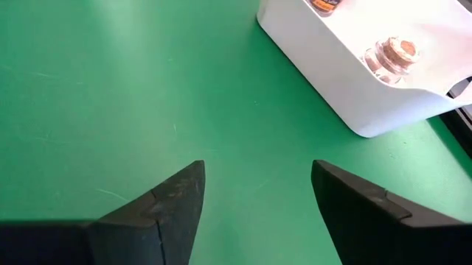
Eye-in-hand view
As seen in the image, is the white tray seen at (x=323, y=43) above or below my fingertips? above
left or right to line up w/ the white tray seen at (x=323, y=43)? right
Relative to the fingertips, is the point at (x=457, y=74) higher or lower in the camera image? higher
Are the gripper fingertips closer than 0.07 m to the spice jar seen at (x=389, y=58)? no
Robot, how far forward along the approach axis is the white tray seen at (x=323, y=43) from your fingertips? 11.8 cm
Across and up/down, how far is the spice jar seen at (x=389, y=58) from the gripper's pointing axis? right by 11.7 cm; up by 4.5 cm
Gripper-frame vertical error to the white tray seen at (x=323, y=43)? up by 5.6 cm
